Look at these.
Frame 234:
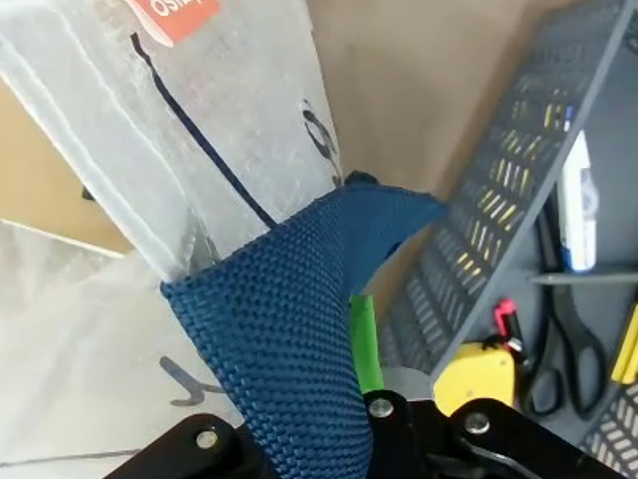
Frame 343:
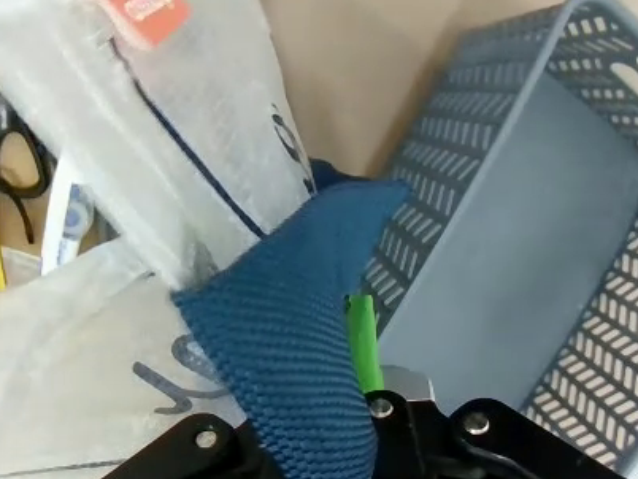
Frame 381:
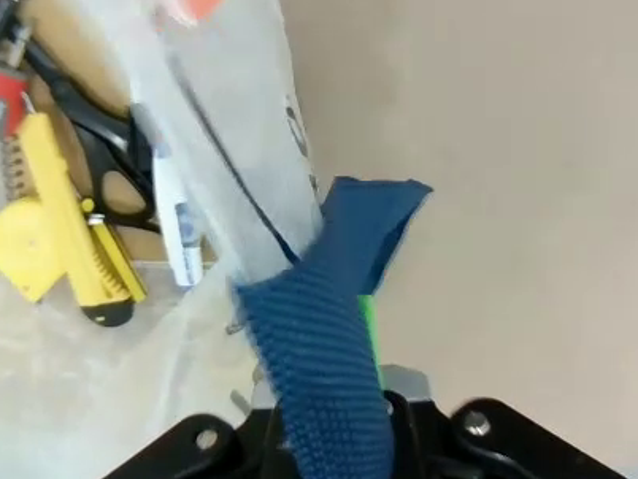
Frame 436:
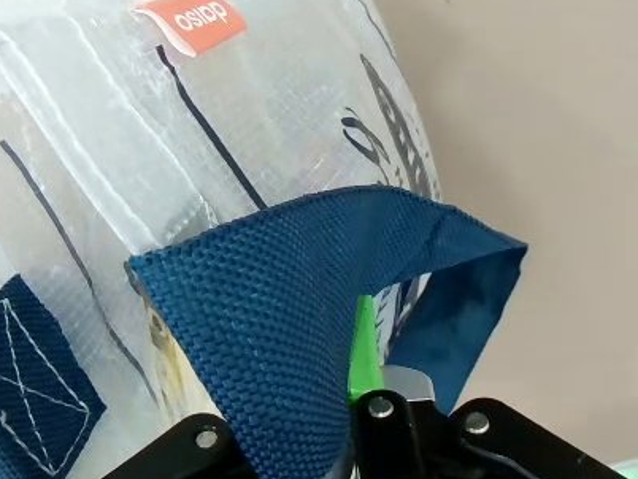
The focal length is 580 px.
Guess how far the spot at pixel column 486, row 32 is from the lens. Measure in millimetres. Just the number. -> 327
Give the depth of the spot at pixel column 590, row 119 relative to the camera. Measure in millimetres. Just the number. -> 335
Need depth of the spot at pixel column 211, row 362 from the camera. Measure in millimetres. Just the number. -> 93
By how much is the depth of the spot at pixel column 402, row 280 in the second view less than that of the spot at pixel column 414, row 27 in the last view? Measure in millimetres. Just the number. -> 71
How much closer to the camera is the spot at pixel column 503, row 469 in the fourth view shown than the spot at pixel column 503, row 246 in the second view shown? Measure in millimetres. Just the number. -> 290
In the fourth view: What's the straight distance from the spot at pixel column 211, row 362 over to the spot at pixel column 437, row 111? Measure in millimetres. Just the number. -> 289
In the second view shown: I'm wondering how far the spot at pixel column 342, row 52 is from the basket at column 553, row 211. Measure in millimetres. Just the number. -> 184
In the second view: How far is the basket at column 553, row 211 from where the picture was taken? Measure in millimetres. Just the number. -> 388
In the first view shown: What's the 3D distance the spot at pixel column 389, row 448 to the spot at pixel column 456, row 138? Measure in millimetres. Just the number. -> 282
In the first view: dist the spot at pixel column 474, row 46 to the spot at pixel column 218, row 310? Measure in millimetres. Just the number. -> 306
